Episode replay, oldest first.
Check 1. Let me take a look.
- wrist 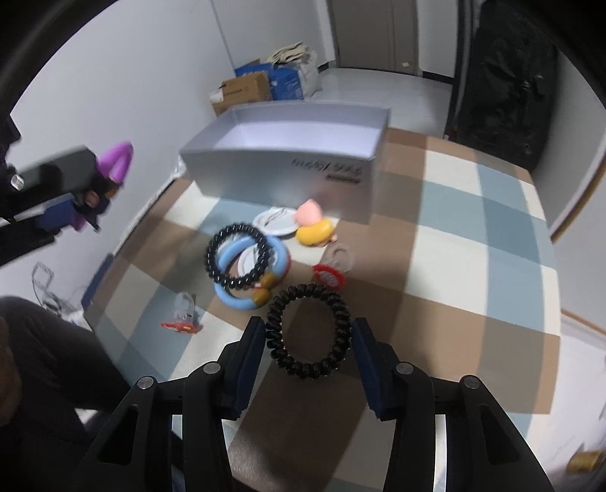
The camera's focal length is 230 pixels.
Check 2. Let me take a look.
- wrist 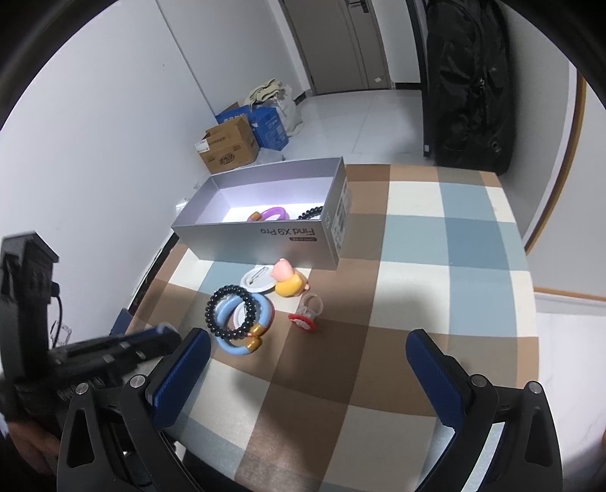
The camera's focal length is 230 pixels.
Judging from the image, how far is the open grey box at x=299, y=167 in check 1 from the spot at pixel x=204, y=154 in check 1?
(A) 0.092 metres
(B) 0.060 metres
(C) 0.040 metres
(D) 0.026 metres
A
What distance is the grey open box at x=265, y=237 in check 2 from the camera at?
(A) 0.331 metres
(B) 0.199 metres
B
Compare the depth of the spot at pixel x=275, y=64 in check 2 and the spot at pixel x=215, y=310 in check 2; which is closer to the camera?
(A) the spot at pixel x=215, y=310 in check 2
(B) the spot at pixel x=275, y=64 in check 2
A
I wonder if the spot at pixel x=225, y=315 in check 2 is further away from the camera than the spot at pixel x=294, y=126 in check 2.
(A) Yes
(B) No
B
